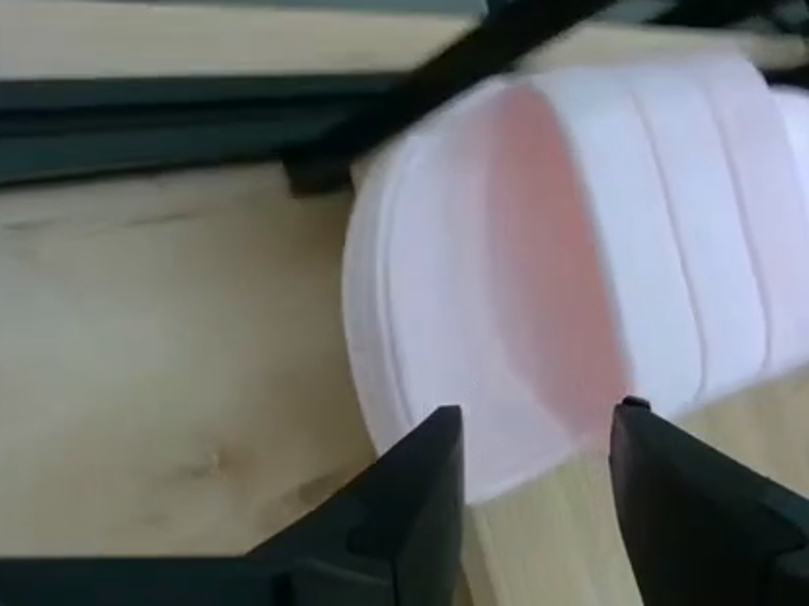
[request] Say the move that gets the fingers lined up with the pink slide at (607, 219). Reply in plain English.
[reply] 19 mm right and 29 mm up to line up with the pink slide at (607, 219).
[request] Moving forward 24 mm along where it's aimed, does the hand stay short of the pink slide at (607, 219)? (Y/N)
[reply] Y.
